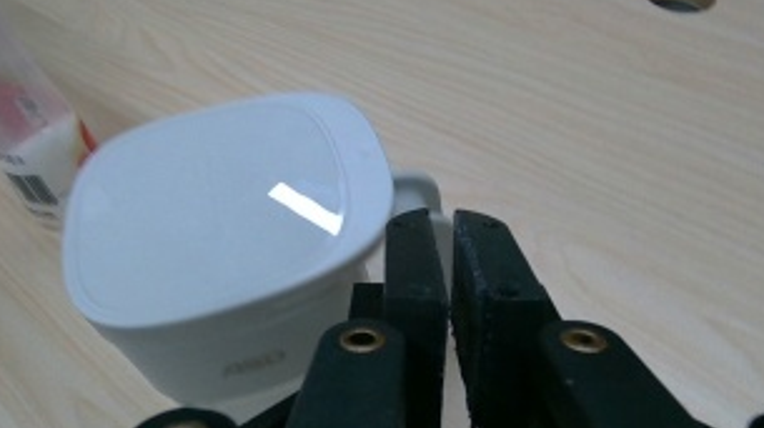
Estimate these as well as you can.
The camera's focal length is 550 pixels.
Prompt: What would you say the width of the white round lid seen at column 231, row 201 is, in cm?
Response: 8.6 centimetres

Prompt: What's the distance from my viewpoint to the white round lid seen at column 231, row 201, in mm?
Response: 146 millimetres

